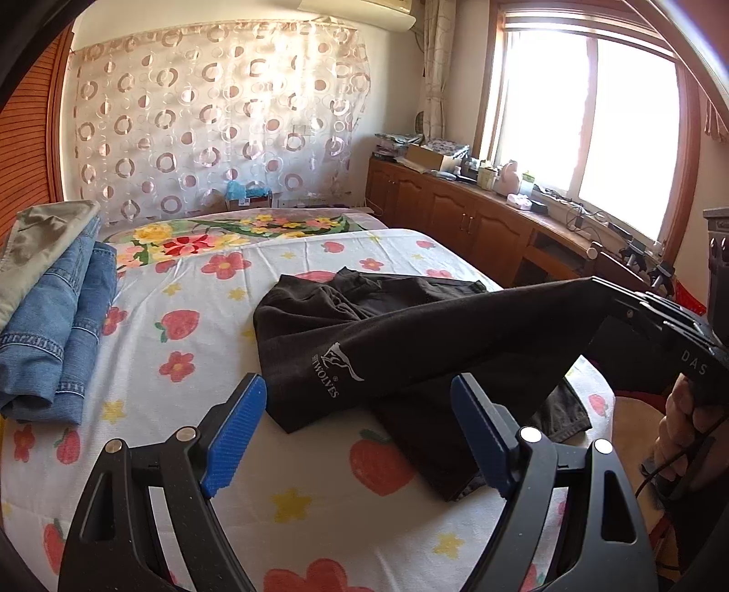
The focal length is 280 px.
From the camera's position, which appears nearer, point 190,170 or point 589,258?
point 589,258

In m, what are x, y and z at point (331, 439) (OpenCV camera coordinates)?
(-0.017, 0.087, 0.172)

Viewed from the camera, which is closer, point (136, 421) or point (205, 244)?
point (136, 421)

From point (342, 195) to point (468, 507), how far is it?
2.123 metres

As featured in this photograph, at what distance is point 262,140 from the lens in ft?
5.091

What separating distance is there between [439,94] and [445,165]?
0.628m

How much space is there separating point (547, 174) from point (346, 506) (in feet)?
6.099

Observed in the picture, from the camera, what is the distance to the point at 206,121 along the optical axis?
1294mm

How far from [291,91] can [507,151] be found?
1.466 meters

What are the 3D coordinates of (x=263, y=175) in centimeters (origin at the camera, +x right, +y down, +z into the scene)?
(-63.9, -89.8, 169.3)

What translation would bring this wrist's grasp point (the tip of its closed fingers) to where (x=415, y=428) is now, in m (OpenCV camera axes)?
(0.038, 0.044, 0.039)

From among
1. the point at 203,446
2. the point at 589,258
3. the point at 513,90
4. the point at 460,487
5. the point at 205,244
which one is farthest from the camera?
the point at 513,90

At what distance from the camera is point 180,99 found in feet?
3.626

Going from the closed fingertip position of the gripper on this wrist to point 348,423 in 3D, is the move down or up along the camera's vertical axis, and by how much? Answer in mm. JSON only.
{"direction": "down", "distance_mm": 45}

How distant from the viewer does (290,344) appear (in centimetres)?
21.1

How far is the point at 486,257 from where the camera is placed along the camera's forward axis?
133.2 cm

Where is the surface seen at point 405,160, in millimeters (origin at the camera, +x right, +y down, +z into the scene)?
(320, -982, 1695)

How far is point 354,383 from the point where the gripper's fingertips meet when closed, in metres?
0.040

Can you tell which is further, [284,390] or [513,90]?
[513,90]

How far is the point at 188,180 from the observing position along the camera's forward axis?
57.28 inches

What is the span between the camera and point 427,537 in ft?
0.398

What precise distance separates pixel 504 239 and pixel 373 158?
1.211 meters

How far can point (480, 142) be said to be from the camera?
151.0cm

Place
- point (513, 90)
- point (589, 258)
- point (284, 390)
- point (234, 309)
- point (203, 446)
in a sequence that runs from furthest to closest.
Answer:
point (513, 90), point (589, 258), point (234, 309), point (284, 390), point (203, 446)

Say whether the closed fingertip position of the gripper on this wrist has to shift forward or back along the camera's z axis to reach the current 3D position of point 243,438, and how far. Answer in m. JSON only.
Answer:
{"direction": "back", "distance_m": 0.047}

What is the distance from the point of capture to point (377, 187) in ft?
6.374

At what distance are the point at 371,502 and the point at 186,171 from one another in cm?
195.6
